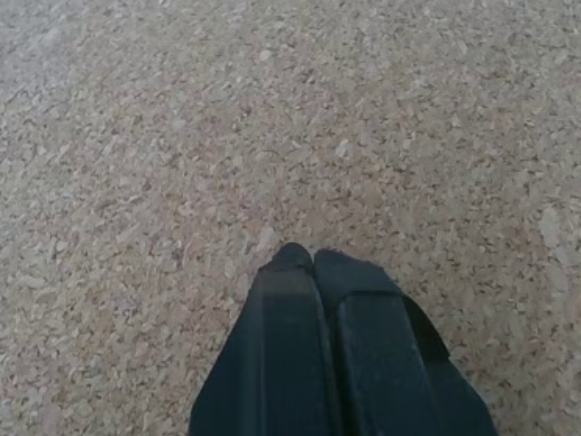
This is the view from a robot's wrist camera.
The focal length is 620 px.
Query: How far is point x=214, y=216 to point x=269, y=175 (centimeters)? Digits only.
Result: 1.4
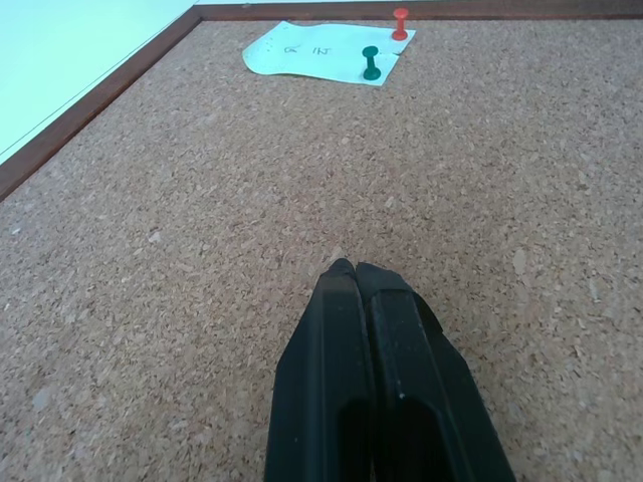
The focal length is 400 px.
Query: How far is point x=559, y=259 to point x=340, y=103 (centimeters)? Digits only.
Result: 10.3
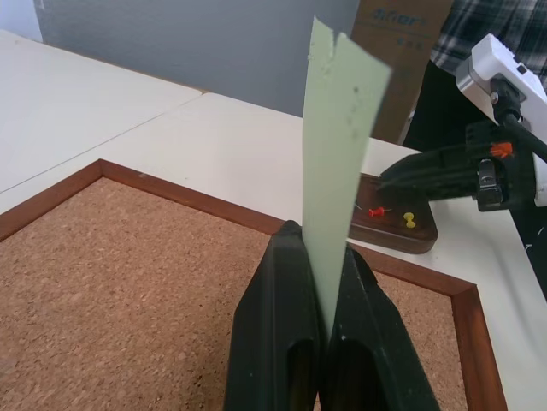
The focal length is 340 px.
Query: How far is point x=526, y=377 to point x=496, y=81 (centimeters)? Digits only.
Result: 16.6
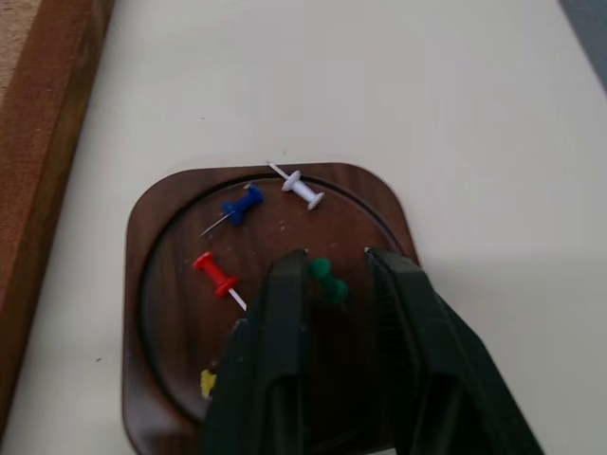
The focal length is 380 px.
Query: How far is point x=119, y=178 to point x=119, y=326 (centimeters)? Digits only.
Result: 5.0
